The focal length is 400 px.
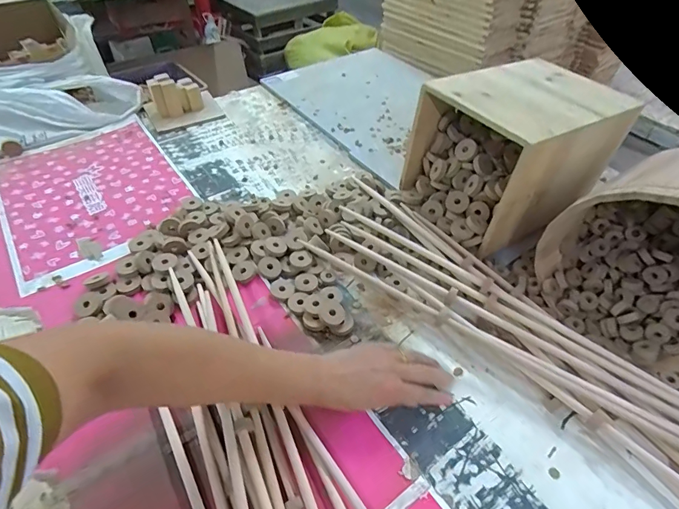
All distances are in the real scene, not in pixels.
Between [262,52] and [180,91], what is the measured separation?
4.943 feet

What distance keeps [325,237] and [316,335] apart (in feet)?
0.56

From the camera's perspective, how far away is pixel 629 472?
445 millimetres

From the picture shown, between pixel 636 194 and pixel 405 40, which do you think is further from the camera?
pixel 405 40

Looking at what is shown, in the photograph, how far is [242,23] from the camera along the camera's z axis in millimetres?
2232

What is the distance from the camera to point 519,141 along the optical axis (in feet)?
1.65

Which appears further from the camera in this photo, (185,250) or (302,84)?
(302,84)

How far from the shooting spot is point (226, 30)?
2.12 metres

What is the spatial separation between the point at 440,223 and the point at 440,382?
0.25 meters

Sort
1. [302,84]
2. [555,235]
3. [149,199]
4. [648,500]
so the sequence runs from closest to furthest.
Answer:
1. [648,500]
2. [555,235]
3. [149,199]
4. [302,84]

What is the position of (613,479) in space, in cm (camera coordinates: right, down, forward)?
(29.6, 24.3, 43.7)

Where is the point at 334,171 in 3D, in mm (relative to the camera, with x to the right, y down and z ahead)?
(-10, -163, 799)

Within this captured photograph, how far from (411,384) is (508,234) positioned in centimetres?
30.0

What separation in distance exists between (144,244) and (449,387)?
1.614 ft

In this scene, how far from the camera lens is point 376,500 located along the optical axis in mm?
417

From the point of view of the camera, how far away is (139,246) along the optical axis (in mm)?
629

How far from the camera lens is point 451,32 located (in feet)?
3.46

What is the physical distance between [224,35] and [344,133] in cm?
165.5

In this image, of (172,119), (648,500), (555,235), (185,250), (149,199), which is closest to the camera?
(648,500)

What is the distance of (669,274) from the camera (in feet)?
1.71

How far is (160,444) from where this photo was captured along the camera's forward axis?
44.4 centimetres

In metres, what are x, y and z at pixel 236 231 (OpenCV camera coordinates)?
(-0.161, -0.037, 0.635)

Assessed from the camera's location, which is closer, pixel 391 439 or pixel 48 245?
pixel 391 439
